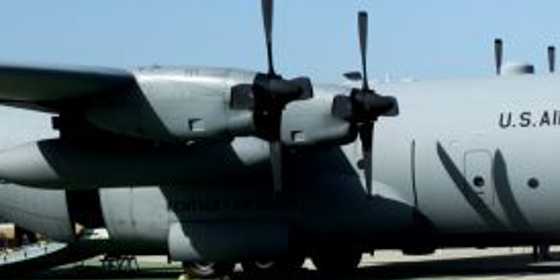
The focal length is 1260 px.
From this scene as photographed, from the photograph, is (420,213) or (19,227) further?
(19,227)

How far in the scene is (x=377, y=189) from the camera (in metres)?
24.1

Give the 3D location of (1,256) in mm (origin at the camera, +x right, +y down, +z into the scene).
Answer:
(-6552, 2737, 29382)

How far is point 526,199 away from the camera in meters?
23.4

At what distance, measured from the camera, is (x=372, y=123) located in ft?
72.7

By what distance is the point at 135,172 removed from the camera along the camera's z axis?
2223cm

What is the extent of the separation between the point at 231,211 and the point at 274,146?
3.47 meters

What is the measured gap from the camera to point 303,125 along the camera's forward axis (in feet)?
71.0

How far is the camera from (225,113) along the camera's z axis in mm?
20696

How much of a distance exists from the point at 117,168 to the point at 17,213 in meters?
5.79

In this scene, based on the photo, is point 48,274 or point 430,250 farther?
point 48,274

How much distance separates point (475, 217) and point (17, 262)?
433 inches

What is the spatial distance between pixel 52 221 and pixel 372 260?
10429mm

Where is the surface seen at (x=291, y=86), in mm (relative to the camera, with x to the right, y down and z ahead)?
(184, -879, 20800)

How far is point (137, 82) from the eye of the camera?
21152 millimetres

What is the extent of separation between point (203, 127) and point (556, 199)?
6932mm

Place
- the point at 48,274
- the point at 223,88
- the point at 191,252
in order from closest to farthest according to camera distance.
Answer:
the point at 223,88 < the point at 191,252 < the point at 48,274

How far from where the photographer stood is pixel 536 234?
23853 millimetres

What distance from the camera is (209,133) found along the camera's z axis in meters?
20.8

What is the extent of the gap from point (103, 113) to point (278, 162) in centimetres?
311

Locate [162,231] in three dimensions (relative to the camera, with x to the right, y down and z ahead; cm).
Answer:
(-236, 185, 2525)

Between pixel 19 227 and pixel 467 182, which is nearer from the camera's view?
pixel 467 182

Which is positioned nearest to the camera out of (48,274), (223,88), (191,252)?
(223,88)
